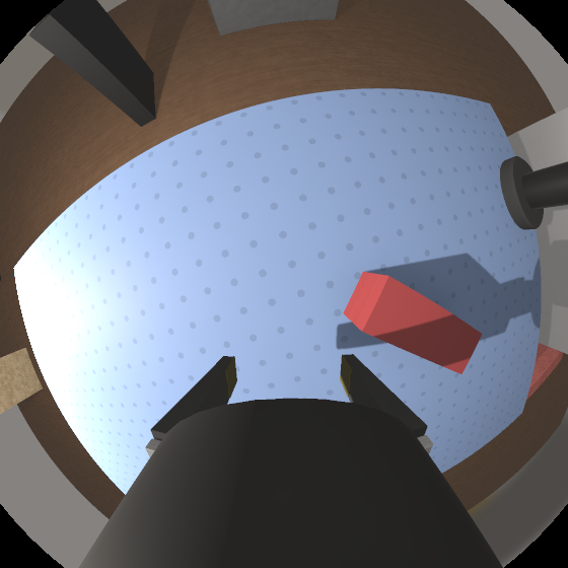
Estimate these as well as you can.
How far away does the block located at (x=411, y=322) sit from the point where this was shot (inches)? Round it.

About 5 inches

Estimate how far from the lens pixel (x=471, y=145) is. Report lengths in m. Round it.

About 0.15 meters

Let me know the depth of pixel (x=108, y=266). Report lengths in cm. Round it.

About 16 centimeters

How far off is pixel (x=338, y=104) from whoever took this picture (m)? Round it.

About 0.15 meters

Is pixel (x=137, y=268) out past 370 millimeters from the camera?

No

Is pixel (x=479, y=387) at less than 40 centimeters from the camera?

Yes

